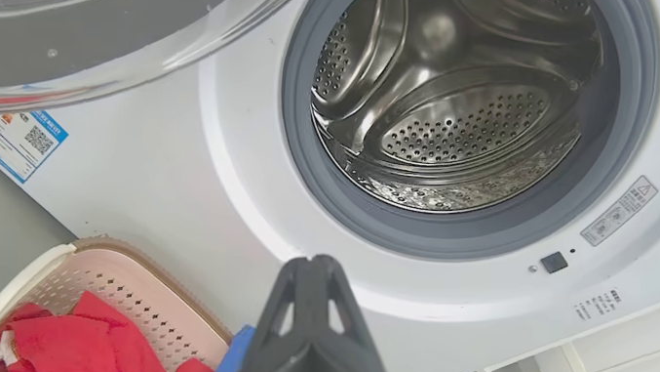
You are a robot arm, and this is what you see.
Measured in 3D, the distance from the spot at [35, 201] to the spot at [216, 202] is 26.6cm.
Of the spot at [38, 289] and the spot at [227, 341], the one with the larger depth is the spot at [227, 341].
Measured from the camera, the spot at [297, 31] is 45.1cm away.
